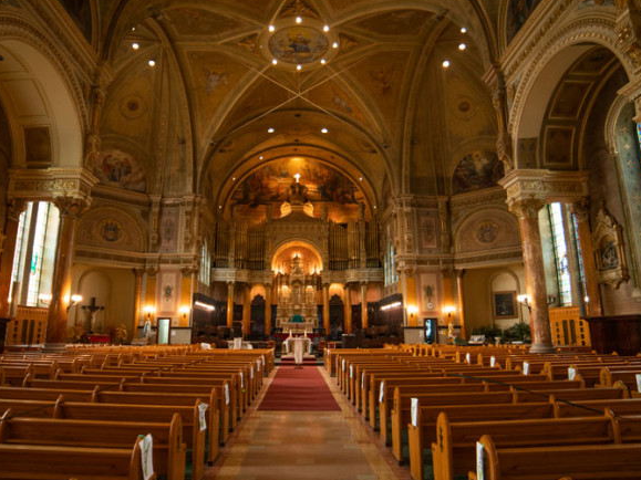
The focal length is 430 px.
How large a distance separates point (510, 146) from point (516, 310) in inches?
463

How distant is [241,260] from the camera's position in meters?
32.6

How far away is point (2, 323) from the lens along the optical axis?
11.8 m

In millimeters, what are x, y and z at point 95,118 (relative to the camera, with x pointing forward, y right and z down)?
(13029, -6938, -3718)

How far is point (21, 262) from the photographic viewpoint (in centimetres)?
1564

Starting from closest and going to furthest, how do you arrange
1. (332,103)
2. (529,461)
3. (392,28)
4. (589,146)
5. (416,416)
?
(529,461)
(416,416)
(589,146)
(392,28)
(332,103)

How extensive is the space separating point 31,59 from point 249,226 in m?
23.4

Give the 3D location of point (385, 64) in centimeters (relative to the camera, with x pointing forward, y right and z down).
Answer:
(2176, 315, -865)

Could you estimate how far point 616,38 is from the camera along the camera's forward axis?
30.0 ft

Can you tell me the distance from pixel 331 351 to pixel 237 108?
15354 mm

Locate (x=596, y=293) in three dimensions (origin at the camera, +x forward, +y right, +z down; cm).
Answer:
(1432, 875, 173)

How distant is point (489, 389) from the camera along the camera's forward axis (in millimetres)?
4591

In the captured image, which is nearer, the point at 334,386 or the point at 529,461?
the point at 529,461

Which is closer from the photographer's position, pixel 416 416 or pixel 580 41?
pixel 416 416

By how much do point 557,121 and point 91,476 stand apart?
1478cm

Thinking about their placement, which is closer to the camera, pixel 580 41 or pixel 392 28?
pixel 580 41

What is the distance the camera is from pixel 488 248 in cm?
2220

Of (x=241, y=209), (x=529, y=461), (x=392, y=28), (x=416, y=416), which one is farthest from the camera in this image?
(x=241, y=209)

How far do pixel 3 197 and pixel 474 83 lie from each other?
20.0 m

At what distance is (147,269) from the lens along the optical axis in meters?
21.9

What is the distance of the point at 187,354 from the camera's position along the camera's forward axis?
10867 millimetres

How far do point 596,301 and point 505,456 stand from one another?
14.4 meters

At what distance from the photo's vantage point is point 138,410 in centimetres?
331
